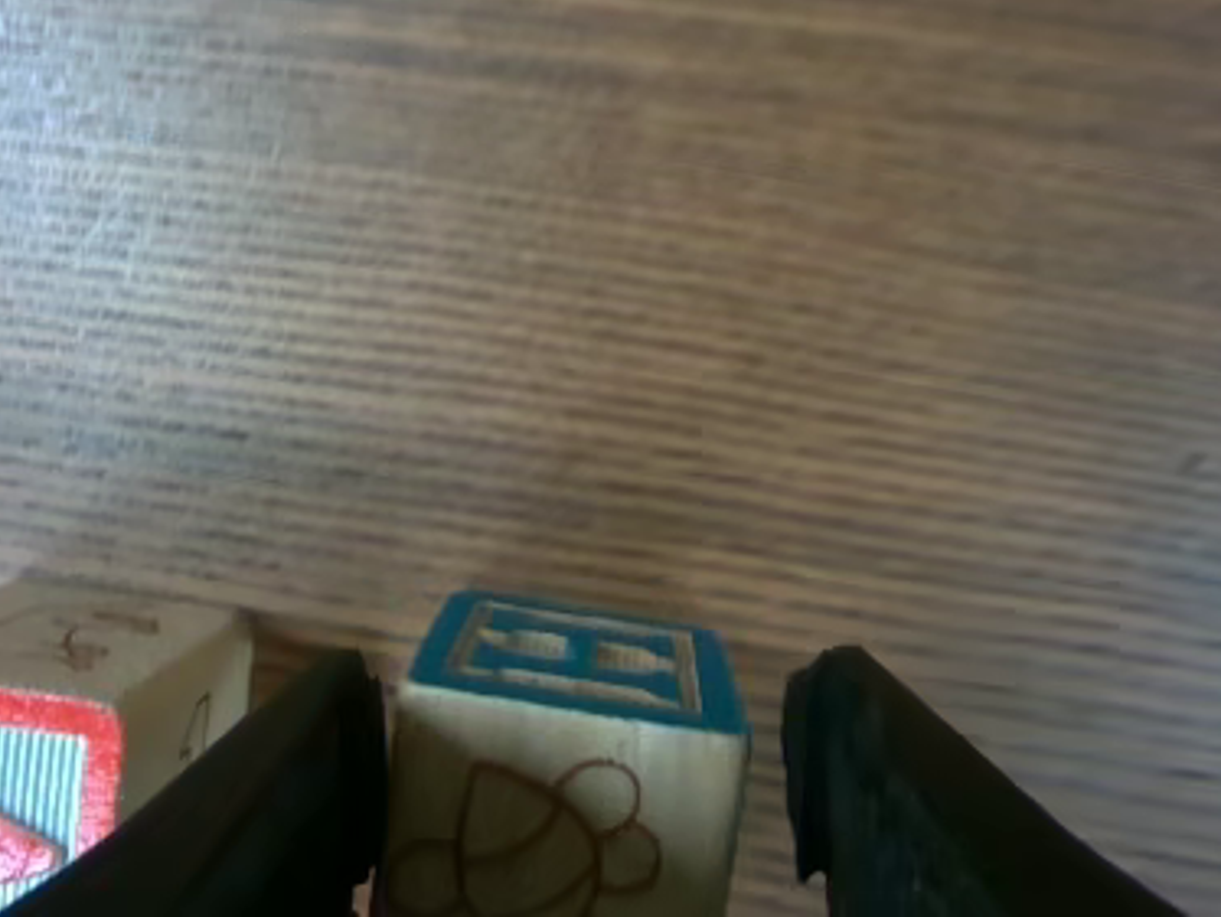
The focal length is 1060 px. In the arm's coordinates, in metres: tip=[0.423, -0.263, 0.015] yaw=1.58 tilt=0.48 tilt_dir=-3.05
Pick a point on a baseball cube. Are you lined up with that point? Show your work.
Baseball cube: pixel (572, 732)
Where the gripper would land: (588, 705)
Error right in the image ~ -0.001 m
Error up in the image ~ 0.003 m
Image right, in the arm's axes = (cos(yaw), sin(yaw)) = (cos(1.58), sin(1.58)) = (-0.009, 1.000)
Image up, in the arm's axes = (-sin(yaw), cos(yaw)) = (-1.000, -0.009)
Move = error right * image right + error up * image up = -0.001 * (-0.009, 1.000) + 0.003 * (-1.000, -0.009) = (-0.003, -0.001) m
New position = tip + move = (0.423, -0.263) + (-0.003, -0.001) = (0.420, -0.264) m
Length of the move = sqrt((-0.003)**2 + (-0.001)**2) = 0.003 m
Lined up (within 0.02 m)? 0.003 < 0.02, so yes
